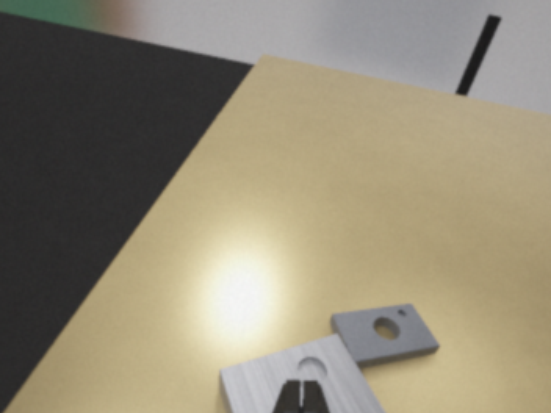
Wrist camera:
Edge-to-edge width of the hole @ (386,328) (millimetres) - 19 millimeters
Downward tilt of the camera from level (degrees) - 33°
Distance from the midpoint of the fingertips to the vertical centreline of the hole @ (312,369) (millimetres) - 30 millimeters
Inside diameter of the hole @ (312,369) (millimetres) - 17 millimeters
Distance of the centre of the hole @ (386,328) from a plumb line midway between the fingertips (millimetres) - 96 millimeters
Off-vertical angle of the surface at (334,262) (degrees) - 90°
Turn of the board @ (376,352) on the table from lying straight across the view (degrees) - 14°
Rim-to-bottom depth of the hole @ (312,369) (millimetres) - 3 millimeters
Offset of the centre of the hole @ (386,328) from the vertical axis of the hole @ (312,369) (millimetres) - 69 millimeters
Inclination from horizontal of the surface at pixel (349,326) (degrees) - 1°
